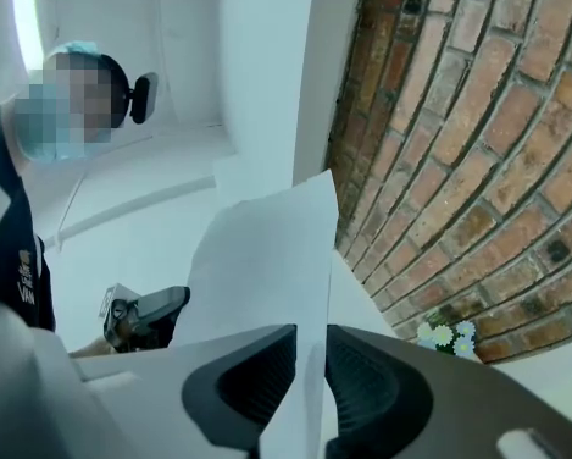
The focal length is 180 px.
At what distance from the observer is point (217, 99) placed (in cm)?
153.1

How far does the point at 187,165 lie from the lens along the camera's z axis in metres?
1.219

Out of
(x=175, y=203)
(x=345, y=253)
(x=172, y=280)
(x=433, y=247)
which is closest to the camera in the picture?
(x=433, y=247)

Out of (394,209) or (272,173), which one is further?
(272,173)

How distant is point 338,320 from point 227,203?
28.11 inches

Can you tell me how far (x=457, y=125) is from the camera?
0.643 ft

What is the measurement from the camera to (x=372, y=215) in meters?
0.459

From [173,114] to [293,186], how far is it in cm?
173.1

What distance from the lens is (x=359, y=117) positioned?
394mm

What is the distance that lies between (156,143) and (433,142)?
1.988 m

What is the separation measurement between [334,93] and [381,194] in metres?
0.274

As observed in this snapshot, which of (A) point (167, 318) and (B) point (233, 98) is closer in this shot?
(A) point (167, 318)

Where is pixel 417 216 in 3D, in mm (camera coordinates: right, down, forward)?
(273, -29, 326)

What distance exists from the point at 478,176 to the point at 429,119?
13.1cm

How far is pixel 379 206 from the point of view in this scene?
0.425 metres

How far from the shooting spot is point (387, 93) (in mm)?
296

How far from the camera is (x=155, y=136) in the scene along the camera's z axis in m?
1.552

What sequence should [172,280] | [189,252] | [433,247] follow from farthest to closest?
1. [189,252]
2. [172,280]
3. [433,247]

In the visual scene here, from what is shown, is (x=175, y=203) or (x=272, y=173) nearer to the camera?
(x=272, y=173)

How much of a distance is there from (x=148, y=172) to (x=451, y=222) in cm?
164.6

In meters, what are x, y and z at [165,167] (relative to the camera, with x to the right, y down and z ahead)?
(-0.882, -0.444, 1.212)

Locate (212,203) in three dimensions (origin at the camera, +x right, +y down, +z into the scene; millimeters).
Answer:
(-446, -159, 1097)

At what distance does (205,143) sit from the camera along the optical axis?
1415 millimetres
